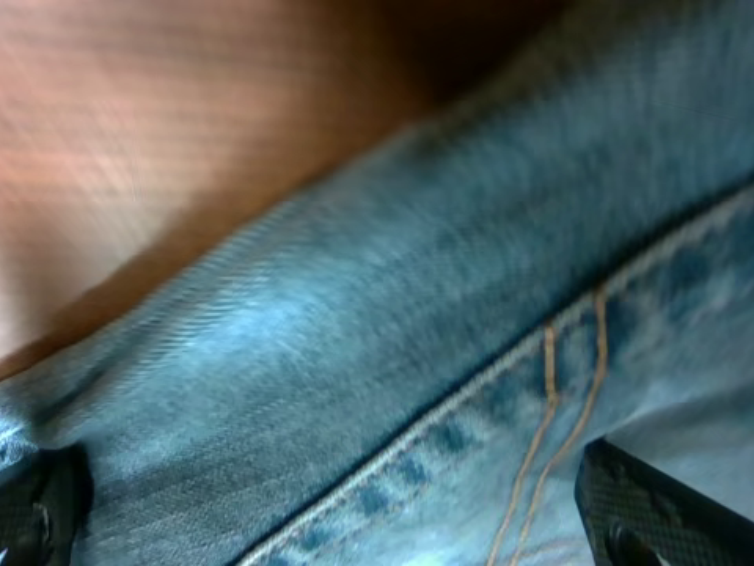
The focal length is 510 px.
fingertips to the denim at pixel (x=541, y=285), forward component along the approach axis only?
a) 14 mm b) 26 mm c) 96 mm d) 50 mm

a) 14 mm

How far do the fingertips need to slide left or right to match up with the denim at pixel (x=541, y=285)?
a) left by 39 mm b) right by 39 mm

b) right by 39 mm

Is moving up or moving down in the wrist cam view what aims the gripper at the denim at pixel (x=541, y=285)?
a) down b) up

b) up

